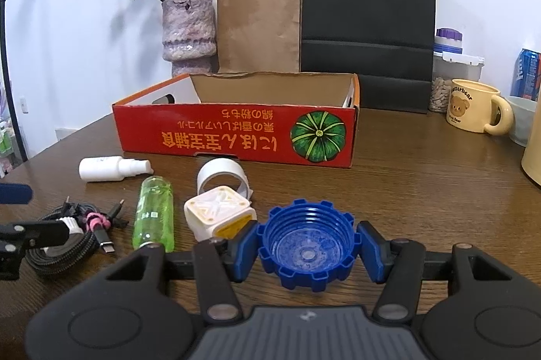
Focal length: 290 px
Give me the range from the camera to the ridged blue plastic cap @ (309, 244). Roughly 0.136 m.
Confirm or deny: the ridged blue plastic cap @ (309, 244) is wider than 0.094 m. Answer yes or no. No.
Give me the range from the camera to the bear mug. Roughly 0.427 m.
I'd like to know the distance between the bear mug @ (473, 101) and the ridged blue plastic cap @ (309, 244). Roughly 0.425 m.
